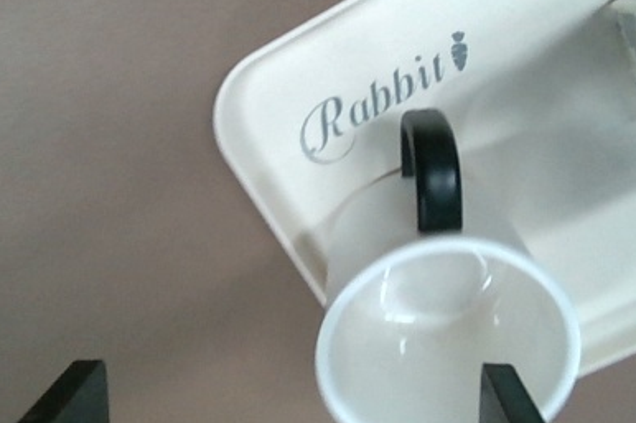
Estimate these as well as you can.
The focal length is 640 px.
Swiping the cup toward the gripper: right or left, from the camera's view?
left
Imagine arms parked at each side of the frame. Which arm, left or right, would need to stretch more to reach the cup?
left
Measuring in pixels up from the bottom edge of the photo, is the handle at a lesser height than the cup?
no
